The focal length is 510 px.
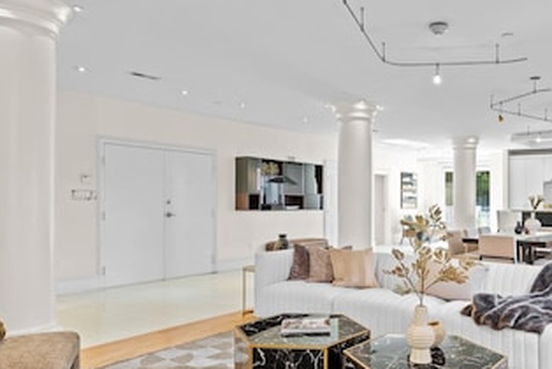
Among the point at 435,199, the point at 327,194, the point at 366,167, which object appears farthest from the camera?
the point at 435,199

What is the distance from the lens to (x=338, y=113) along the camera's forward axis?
6.97m

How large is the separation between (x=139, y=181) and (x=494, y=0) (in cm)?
575

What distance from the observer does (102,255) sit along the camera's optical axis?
7445 mm

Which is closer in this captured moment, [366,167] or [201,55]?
[201,55]

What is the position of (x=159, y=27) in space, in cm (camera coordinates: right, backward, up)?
(-89, -442, 126)

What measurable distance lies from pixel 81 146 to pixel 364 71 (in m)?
3.97

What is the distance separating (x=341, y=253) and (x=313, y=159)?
6.02 m

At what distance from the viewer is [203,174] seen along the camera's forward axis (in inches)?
340

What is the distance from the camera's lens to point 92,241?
737 centimetres

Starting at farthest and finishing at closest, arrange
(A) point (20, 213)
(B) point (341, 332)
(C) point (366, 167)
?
(C) point (366, 167), (A) point (20, 213), (B) point (341, 332)

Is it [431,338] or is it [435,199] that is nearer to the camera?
[431,338]

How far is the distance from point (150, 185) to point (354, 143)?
3088 millimetres

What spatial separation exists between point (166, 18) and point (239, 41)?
2.23 ft

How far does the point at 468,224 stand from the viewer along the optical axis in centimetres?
966

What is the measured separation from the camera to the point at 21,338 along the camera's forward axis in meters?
3.11

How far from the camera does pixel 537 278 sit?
3631 mm

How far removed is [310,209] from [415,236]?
755 centimetres

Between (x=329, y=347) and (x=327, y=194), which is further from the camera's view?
(x=327, y=194)

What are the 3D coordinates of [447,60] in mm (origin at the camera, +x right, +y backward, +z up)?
(1685, -4823, 1210)

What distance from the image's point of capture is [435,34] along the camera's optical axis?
409cm

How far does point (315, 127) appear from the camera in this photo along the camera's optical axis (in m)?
9.57

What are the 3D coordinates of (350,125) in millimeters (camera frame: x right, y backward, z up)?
(1048, -6907, 793)
